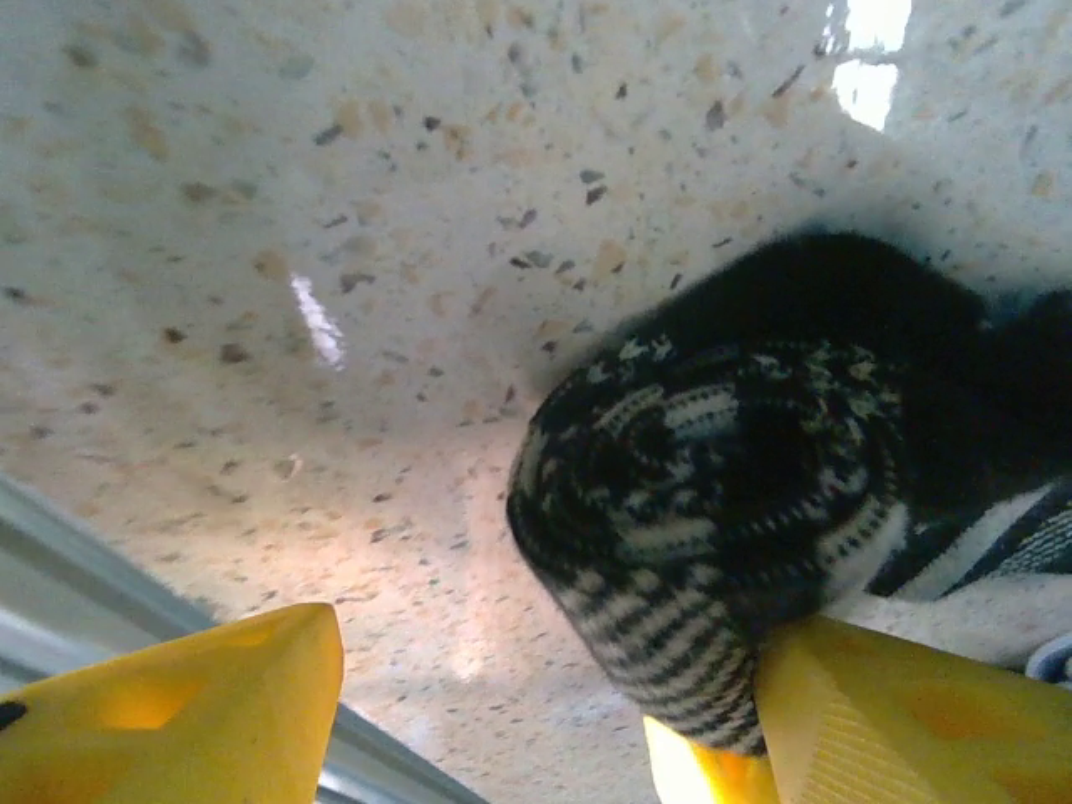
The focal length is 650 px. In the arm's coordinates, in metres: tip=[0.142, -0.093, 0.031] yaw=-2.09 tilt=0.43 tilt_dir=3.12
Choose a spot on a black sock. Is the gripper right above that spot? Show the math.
Black sock: pixel (704, 521)
Spot straight below the gripper: (514, 500)
Offset right in the image ~ 0.019 m
Offset up in the image ~ 0.025 m, after correcting for the viewing angle (in raw pixels, the point is below the landing spot)
Image right, in the arm's axes = (cos(yaw), sin(yaw)) = (cos(-2.09), sin(-2.09)) = (-0.496, -0.868)
Image up, in the arm's axes = (-sin(yaw), cos(yaw)) = (0.868, -0.496)
Move = offset right * image right + offset up * image up = 0.019 * (-0.496, -0.868) + 0.025 * (0.868, -0.496) = (0.012, -0.029) m
Target = tip + move = (0.142, -0.093) + (0.012, -0.029) = (0.154, -0.122) m
Distance to move = sqrt(0.012**2 + (-0.029)**2) = 0.031 m
Lined up (within 0.02 m)? 0.031 >= 0.02, so no
